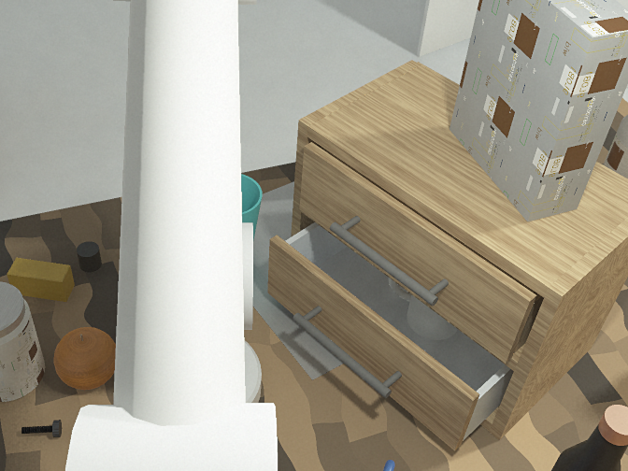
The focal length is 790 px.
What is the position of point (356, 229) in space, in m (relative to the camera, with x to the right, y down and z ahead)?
(0.049, -0.007, 0.912)

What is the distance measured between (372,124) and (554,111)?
240 mm

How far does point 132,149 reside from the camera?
552mm

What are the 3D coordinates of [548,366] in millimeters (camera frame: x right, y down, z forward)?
(261, 146, 887)

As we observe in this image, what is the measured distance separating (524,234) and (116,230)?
589 millimetres

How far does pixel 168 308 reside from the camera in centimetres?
49.5

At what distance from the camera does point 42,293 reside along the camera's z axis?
3.342 ft

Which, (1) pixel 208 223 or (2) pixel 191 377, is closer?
(2) pixel 191 377

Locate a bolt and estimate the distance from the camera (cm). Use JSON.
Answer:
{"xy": [45, 429], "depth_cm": 87.9}

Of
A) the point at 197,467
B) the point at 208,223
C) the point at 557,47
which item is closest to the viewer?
the point at 197,467

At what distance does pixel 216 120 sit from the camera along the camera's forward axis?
55.7 centimetres

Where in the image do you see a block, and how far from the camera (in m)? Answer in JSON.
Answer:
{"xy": [41, 278], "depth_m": 0.998}

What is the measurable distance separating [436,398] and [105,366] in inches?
14.76

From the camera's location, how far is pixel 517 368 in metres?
0.84

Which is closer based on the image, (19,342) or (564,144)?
(564,144)

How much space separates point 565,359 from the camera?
0.94 metres

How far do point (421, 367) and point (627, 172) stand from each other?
51.8 cm

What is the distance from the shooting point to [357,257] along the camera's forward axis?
1092 millimetres

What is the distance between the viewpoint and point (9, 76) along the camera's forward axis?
2.47 meters
